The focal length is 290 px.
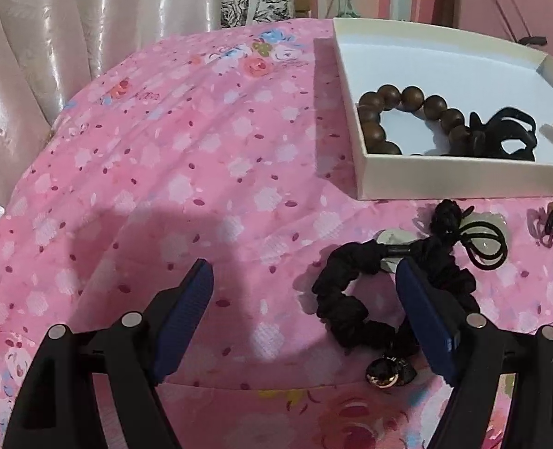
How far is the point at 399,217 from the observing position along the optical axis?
0.462ft

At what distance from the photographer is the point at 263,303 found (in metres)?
0.124

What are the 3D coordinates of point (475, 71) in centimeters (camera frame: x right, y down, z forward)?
(21.9, -16.3, 22.4)

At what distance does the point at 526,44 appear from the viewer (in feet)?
2.003

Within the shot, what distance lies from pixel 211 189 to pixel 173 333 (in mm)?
98

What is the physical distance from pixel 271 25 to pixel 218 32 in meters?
0.081

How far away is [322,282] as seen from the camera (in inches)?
4.58

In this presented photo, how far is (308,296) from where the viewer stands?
12.4 centimetres

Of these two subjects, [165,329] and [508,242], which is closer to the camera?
[165,329]

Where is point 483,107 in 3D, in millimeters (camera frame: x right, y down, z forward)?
(182, -99, 188)

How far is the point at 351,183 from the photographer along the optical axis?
0.157m

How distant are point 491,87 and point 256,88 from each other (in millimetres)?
241

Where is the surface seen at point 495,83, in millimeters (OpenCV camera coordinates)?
(232, -144, 210)

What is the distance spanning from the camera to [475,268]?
0.117 metres

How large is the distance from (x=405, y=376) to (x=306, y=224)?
87 millimetres

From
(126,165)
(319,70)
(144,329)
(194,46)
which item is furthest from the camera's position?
(194,46)

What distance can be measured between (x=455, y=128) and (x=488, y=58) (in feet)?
0.750

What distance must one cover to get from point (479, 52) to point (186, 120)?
13.78 inches

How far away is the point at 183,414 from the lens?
0.095 meters

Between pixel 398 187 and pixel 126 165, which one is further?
pixel 126 165

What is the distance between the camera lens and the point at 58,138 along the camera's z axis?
0.223m

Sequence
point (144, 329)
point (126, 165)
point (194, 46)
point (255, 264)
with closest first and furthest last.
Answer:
point (144, 329) < point (255, 264) < point (126, 165) < point (194, 46)

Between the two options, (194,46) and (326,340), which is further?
(194,46)
